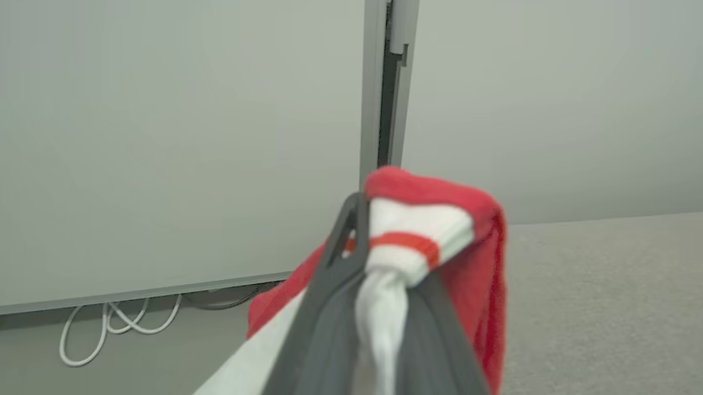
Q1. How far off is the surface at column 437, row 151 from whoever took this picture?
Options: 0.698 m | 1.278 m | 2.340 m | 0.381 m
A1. 0.698 m

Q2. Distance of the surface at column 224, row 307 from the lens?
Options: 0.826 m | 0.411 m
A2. 0.826 m

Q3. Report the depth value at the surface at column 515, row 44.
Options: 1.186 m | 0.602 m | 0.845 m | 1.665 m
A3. 0.602 m

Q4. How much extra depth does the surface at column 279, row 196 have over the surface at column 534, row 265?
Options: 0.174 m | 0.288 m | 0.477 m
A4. 0.288 m

